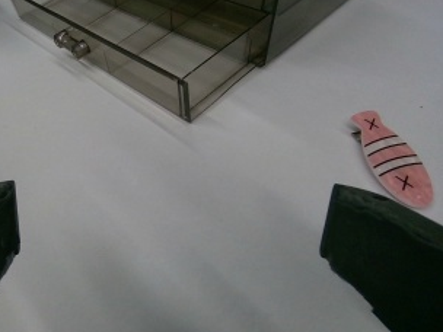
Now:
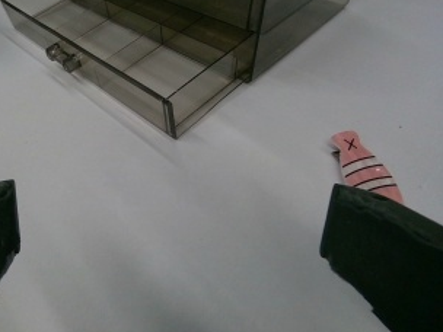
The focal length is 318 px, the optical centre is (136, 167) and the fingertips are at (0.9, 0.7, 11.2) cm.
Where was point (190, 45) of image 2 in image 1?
[201, 31]
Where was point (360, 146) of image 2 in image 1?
[382, 125]
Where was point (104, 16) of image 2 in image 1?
[111, 5]
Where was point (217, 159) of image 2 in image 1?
[234, 142]
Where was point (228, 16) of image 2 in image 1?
out of view
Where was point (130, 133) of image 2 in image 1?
[142, 118]
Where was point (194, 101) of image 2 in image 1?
[207, 85]
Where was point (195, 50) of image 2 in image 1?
[207, 35]
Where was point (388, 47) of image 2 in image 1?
[403, 30]
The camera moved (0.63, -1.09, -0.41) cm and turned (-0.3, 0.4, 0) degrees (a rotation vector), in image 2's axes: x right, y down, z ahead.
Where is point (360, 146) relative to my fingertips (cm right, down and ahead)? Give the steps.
In image 1: (382, 125)
Lens distortion: small
With the camera's turn undone = (382, 125) rotated by (0.3, -0.4, 0) degrees = (379, 124)
Parallax in y = 124 - 146 = -22 px
Pixels from centre = 124 - 167 = -43 px
Depth = (focal length × move down - pixels from centre × move ahead) / parallax = (318 × (-1.09) - (-43) × (-0.41)) / (-22) = (-346.62 - 17.63) / (-22) = -364.25 / (-22) = 16.6 cm
Right of the camera = (x - centre x) × depth / focal length = (360 - 136) × 16.6 / 318 = 11.7 cm
Down from the camera = (y - centre y) × depth / focal length = (146 - 167) × 16.6 / 318 = -1.1 cm
From the fingertips = (right, down, depth) - fingertips = (11.7, -1.1, 16.6) - (0.9, 0.7, 11.2) = (10.8, -1.8, 5.4) cm
Between the fingers? no
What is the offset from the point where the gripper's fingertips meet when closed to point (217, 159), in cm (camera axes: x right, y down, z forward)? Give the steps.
In image 1: (234, 142)
Lens distortion: small
With the camera's turn undone = (234, 142) rotated by (0.3, -0.4, 0) degrees = (232, 140)
Parallax in y = 140 - 159 = -19 px
Pixels from centre = 140 - 167 = -27 px
Depth = (focal length × move down - pixels from centre × move ahead) / parallax = (318 × (-1.09) - (-27) × (-0.41)) / (-19) = (-346.62 - 11.07) / (-19) = -357.69 / (-19) = 18.8 cm
Right of the camera = (x - centre x) × depth / focal length = (217 - 136) × 18.8 / 318 = 4.8 cm
Down from the camera = (y - centre y) × depth / focal length = (159 - 167) × 18.8 / 318 = -0.5 cm
From the fingertips = (right, down, depth) - fingertips = (4.8, -0.5, 18.8) - (0.9, 0.7, 11.2) = (3.9, -1.2, 7.6) cm
Between the fingers? no
